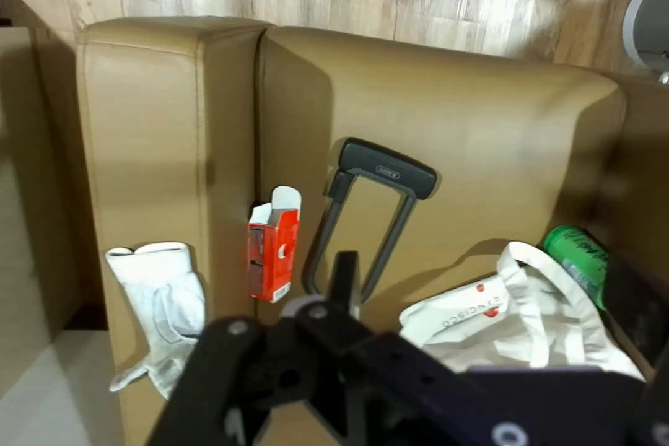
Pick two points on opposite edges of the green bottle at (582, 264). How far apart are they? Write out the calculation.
Real size ≈ 6.5 cm
Edges: (571, 276), (603, 246)
Size in the image = √((603 - 571)² + (276 - 246)²) = 44 px
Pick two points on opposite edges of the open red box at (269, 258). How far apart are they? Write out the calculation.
Real size ≈ 18.0 cm
Edges: (264, 301), (278, 187)
Size in the image = √((278 - 264)² + (301 - 187)²) = 115 px
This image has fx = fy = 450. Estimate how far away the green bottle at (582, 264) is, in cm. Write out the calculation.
Distance from the camera = focal length × real size / size in the image = 450 × 6.5 / 44 = 66.5 cm
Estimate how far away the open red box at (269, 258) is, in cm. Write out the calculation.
Distance from the camera = focal length × real size / size in the image = 450 × 18.0 / 115 = 70.4 cm
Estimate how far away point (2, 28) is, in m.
0.865
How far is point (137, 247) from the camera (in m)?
0.431
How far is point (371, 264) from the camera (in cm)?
71.7
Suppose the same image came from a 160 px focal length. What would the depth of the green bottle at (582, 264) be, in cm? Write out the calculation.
Distance from the camera = focal length × real size / size in the image = 160 × 6.5 / 44 = 23.6 cm
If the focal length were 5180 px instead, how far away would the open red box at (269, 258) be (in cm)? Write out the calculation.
Distance from the camera = focal length × real size / size in the image = 5180 × 18.0 / 115 = 810.8 cm
